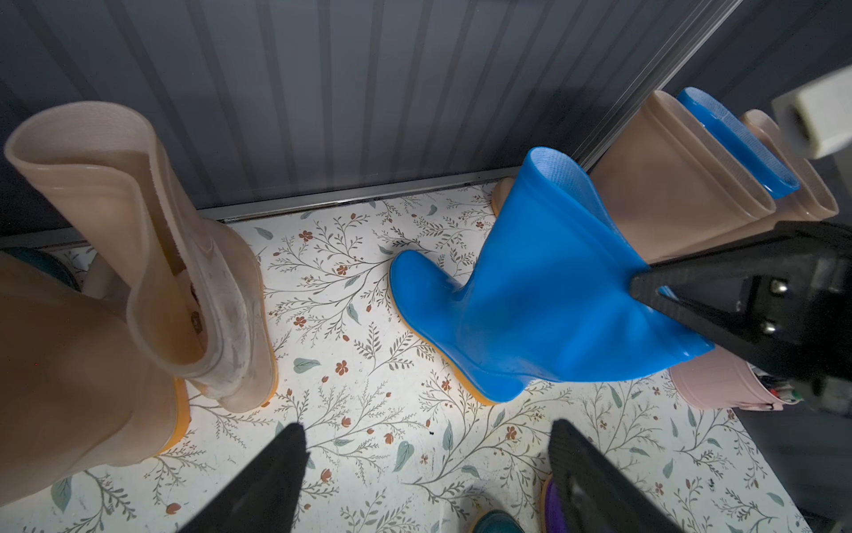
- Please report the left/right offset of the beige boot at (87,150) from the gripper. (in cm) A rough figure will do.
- That's 19 cm to the left.
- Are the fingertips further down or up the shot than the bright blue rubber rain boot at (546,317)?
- In the shot, the fingertips appear further down.
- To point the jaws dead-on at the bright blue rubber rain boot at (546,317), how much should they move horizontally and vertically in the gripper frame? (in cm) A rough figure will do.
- Go 10 cm to the right and 6 cm down.
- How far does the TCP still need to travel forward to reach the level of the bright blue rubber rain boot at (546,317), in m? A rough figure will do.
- Approx. 0.14 m.
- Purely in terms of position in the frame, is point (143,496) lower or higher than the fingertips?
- In the frame, point (143,496) appears lower than the fingertips.
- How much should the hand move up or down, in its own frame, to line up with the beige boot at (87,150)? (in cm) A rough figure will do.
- The up/down move of the end effector in its own frame that lines it up with the beige boot at (87,150) is 7 cm up.
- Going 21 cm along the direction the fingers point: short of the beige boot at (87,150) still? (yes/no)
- No.
